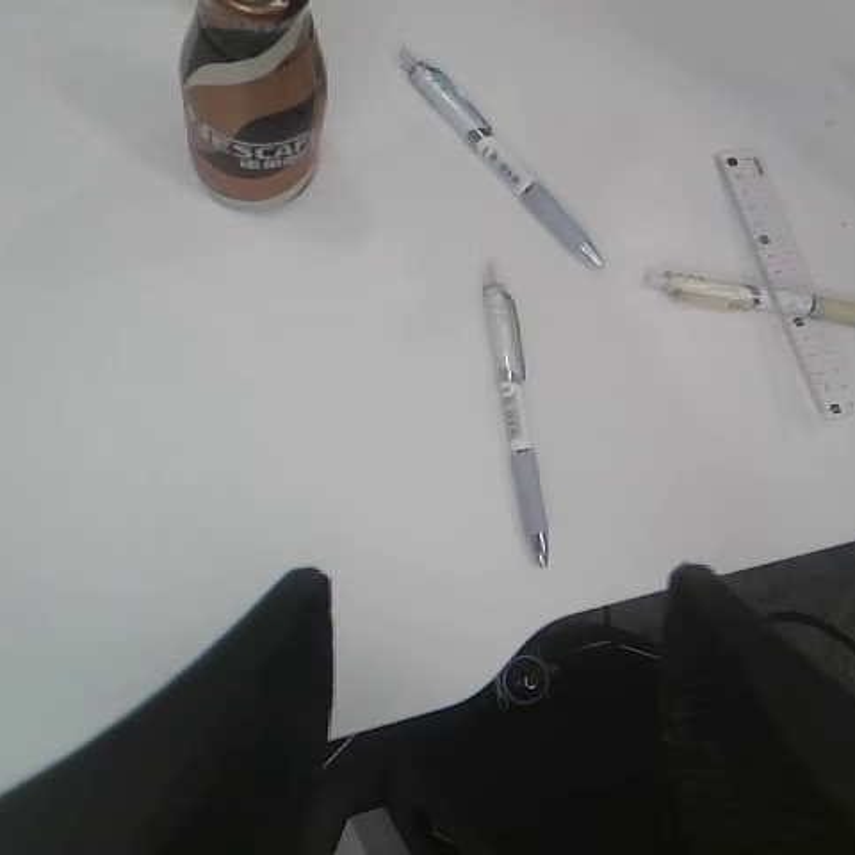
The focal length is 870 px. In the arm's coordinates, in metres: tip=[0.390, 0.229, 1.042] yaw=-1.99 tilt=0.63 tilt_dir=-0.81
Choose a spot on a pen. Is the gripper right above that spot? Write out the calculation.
Pen: at (433, 84)
Where the gripper would land: (321, 596)
Error right in the picture ≈ 0.045 m
Error up in the picture ≈ 0.253 m
Picture right, in the arm's axes = (cos(yaw), sin(yaw)) = (cos(-1.99), sin(-1.99)) = (-0.407, -0.913)
Picture up, in the arm's axes = (-sin(yaw), cos(yaw)) = (0.913, -0.407)
Move = error right · picture right + error up · picture up = 0.045 · (-0.407, -0.913) + 0.253 · (0.913, -0.407) = (0.213, -0.144) m
New position = tip + move = (0.390, 0.229) + (0.213, -0.144) = (0.603, 0.085) m
Length of the move = √(0.213² + (-0.144)²) = 0.257 m
Lined up (within 0.02 m)? 0.257 ≥ 0.02, so no
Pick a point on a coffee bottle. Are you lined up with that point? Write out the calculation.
Coffee bottle: at (252, 72)
Where the gripper would land: (321, 596)
Error right in the picture ≈ -0.042 m
Error up in the picture ≈ 0.185 m
Picture right, in the arm's axes = (cos(yaw), sin(yaw)) = (cos(-1.99), sin(-1.99)) = (-0.407, -0.913)
Picture up, in the arm's axes = (-sin(yaw), cos(yaw)) = (0.913, -0.407)
Move = error right · picture right + error up · picture up = -0.042 · (-0.407, -0.913) + 0.185 · (0.913, -0.407) = (0.186, -0.037) m
New position = tip + move = (0.390, 0.229) + (0.186, -0.037) = (0.576, 0.192) m
Length of the move = √(0.186² + (-0.037)²) = 0.190 m
Lined up (within 0.02 m)? 0.190 ≥ 0.02, so no
